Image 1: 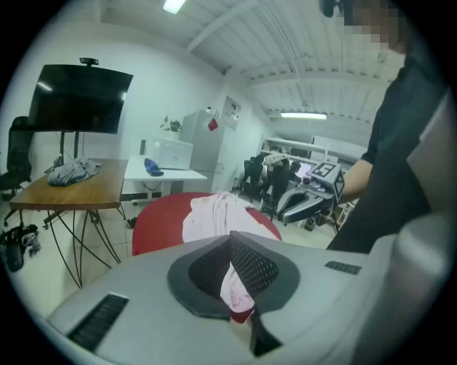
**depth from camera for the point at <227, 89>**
1.76 meters.

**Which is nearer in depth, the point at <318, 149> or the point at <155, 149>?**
The point at <155, 149>.

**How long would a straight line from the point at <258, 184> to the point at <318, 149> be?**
1.93 meters.

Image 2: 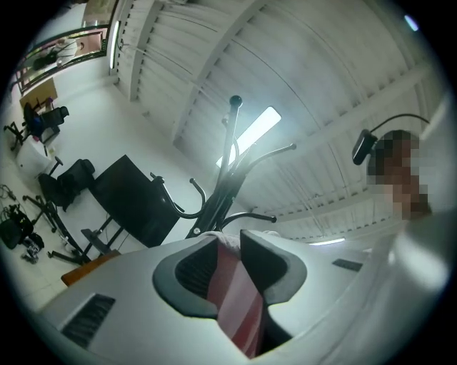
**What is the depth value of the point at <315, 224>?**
2.31 meters.

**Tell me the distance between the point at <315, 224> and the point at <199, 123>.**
3.62 meters.

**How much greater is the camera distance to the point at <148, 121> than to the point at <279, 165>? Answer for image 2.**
0.48 meters.

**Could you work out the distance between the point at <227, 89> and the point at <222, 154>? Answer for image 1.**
1.35 meters.

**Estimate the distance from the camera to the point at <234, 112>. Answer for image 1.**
2.08 meters.

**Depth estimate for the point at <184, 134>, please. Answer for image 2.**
2.09 meters.

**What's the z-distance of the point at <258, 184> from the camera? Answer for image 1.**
2.53 meters.

